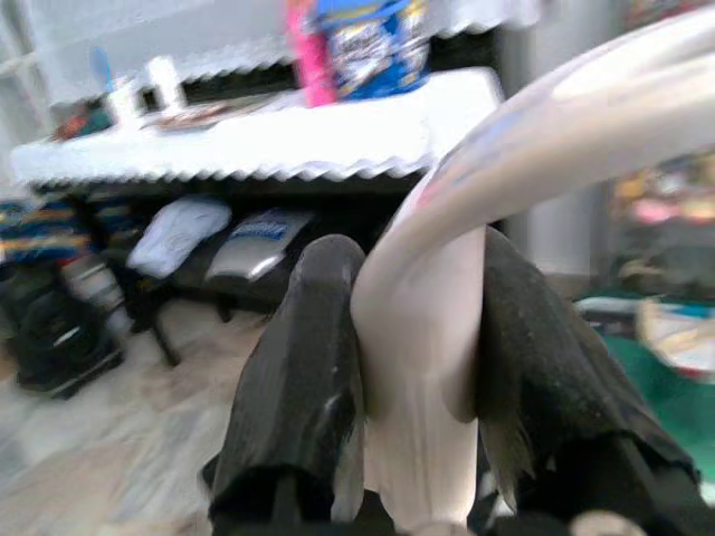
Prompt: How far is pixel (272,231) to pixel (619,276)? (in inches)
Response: 30.7 inches

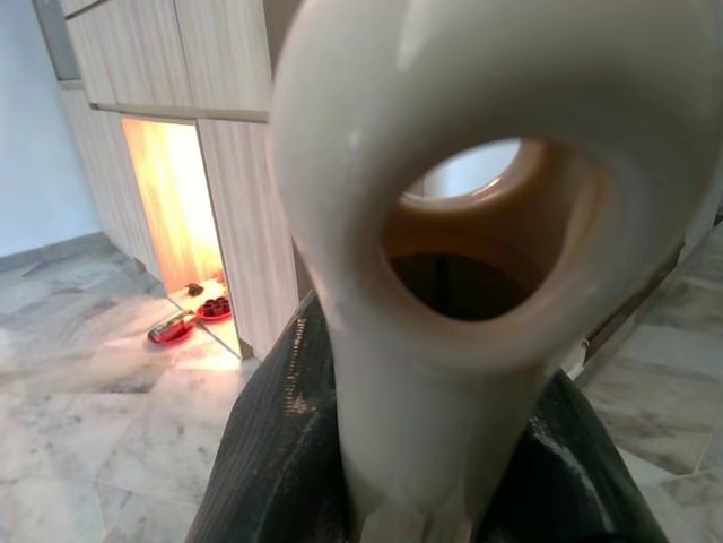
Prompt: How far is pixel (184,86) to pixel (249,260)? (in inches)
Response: 17.7 inches

